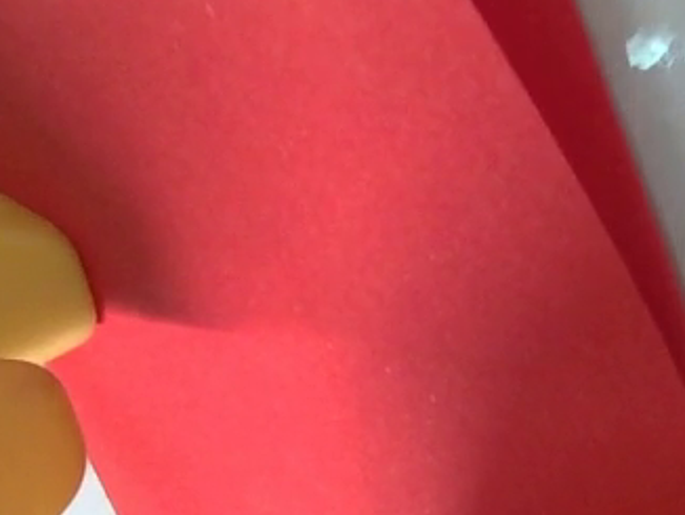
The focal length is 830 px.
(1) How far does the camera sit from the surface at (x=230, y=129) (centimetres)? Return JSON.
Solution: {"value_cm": 8.5}
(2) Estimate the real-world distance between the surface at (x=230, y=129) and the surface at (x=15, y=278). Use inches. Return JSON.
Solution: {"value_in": 1.3}
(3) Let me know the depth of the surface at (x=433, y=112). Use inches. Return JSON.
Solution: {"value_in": 2.7}
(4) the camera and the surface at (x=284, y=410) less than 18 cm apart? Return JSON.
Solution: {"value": true}
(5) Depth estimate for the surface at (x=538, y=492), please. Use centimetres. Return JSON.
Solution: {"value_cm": 7.3}
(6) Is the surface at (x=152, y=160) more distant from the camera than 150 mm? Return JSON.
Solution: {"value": false}
